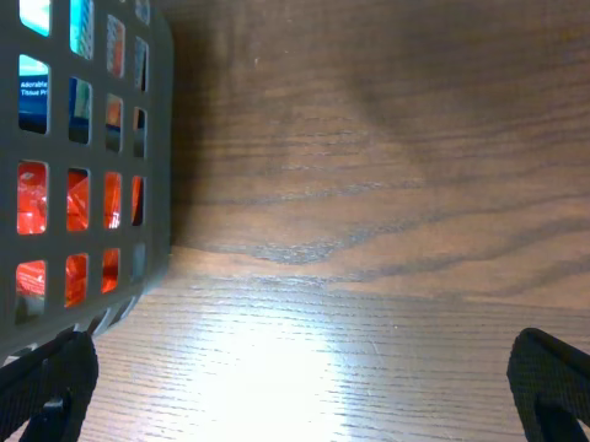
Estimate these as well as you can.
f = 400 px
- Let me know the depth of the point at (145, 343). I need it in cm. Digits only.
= 26.8
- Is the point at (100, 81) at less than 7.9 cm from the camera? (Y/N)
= N
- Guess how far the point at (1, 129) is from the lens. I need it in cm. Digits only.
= 13.0
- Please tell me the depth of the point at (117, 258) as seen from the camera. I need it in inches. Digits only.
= 7.6
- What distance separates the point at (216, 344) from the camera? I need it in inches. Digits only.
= 10.0
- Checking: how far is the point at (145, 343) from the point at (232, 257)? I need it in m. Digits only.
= 0.087
